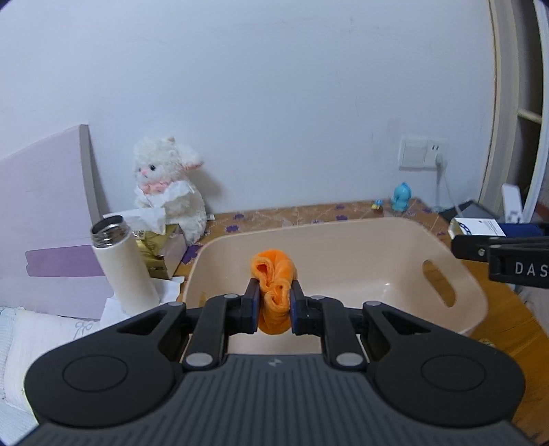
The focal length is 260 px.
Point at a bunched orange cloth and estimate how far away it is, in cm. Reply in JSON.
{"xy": [275, 274], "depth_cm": 14.5}
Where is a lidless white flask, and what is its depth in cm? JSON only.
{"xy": [124, 264], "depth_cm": 29.6}
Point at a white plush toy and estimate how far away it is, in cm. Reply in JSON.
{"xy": [172, 185], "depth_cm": 46.6}
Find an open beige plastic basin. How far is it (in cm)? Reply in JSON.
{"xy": [412, 240], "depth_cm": 32.5}
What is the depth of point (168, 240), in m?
0.429
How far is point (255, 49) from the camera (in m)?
0.450
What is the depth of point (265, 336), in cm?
31.6
